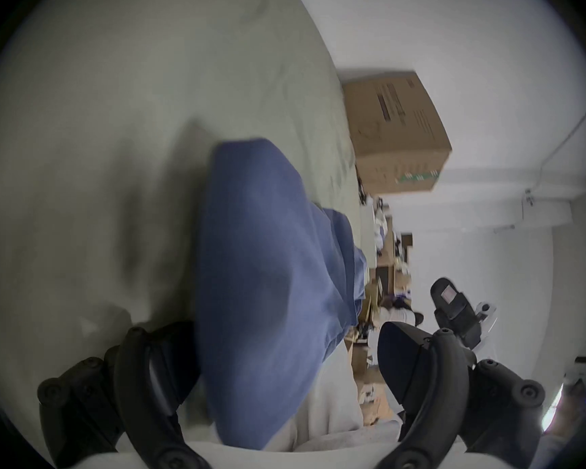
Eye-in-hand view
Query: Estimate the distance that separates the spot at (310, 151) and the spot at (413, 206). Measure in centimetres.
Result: About 333.5 cm
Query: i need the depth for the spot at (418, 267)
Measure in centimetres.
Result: About 271.8 cm
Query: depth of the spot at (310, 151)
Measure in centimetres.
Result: About 27.6 cm
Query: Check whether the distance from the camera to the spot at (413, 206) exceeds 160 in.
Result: No
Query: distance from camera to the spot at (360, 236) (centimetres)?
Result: About 79.1 cm
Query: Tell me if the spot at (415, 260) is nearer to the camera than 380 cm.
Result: Yes
